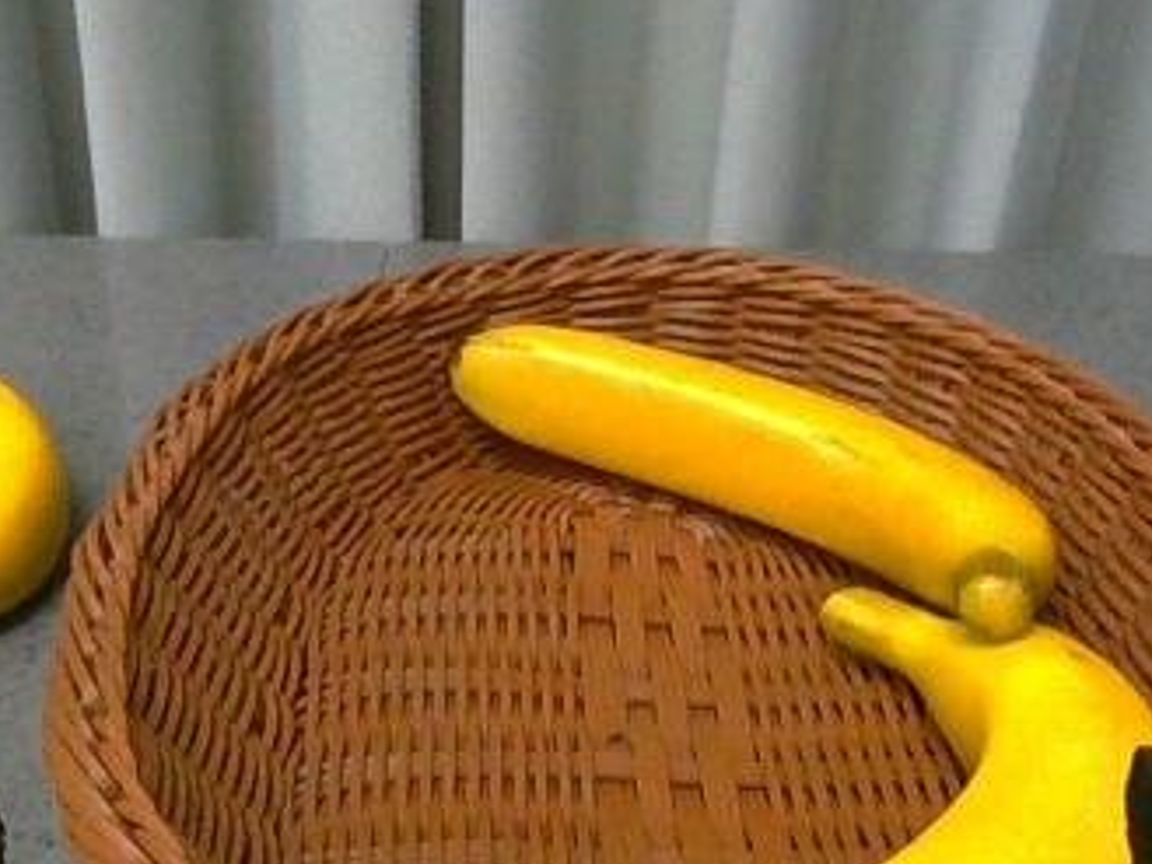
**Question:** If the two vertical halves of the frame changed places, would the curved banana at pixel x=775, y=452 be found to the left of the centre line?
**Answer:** Yes

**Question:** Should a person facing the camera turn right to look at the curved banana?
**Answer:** No

